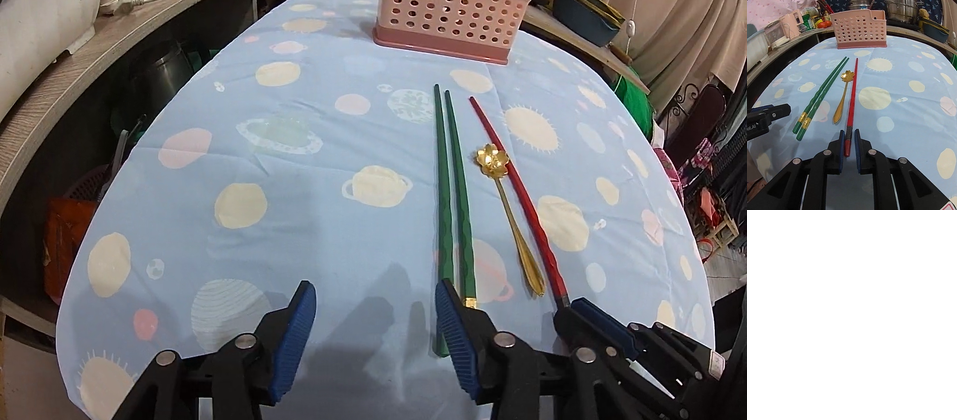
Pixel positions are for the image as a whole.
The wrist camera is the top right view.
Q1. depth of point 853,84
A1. 18 centimetres.

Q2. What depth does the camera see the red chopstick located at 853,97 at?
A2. 16 centimetres.

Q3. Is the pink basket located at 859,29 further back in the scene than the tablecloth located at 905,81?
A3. Yes.

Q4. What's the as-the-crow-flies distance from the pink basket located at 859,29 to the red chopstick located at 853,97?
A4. 26 centimetres.

